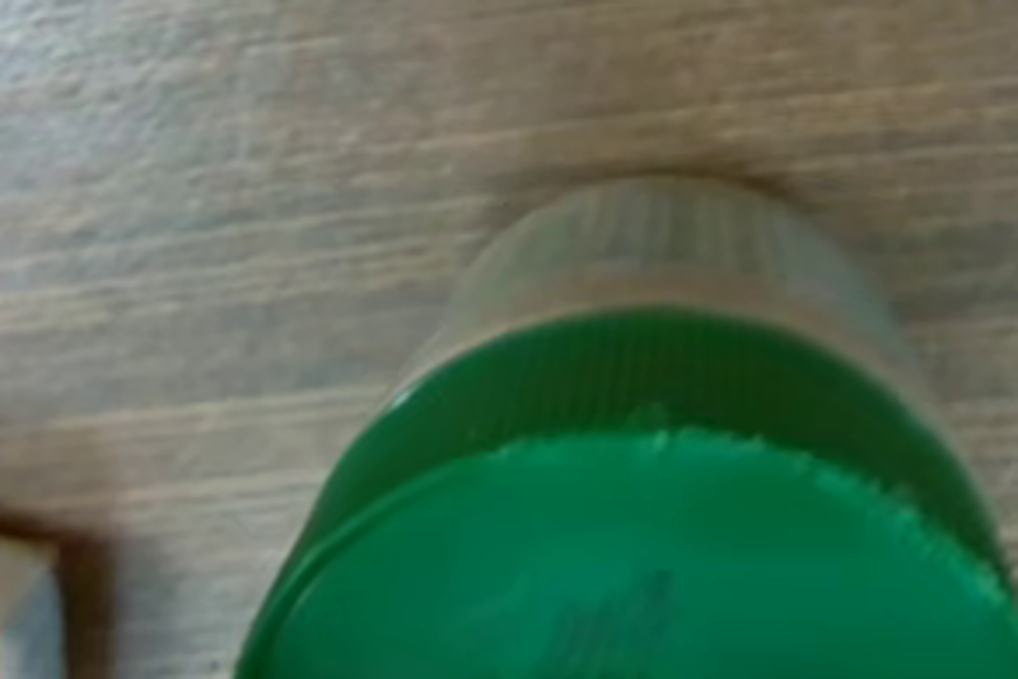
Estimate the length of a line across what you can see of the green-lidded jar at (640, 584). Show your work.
Real size ≈ 5.2 cm
Opposite edges: (274, 584), (1009, 584)
Size in the image = 1009 - 274 = 735 px
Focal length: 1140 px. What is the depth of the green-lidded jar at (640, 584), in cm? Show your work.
Depth = focal length × real size / size in the image = 1140 × 5.2 / 735 = 8.1 cm
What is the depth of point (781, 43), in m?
0.147
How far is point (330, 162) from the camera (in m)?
0.155
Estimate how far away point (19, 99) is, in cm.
15.3
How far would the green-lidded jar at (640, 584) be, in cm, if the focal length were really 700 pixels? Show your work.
Depth = focal length × real size / size in the image = 700 × 5.2 / 735 = 5.0 cm
